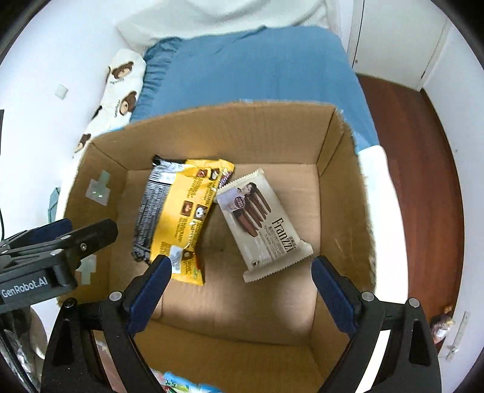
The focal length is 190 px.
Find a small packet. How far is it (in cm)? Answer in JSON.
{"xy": [268, 240], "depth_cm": 19.1}
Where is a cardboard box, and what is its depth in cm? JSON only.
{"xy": [266, 335], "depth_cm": 18.4}
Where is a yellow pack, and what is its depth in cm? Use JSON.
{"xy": [194, 187], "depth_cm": 22.0}
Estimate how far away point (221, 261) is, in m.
0.22
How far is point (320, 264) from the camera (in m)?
0.10
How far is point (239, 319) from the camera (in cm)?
19.6
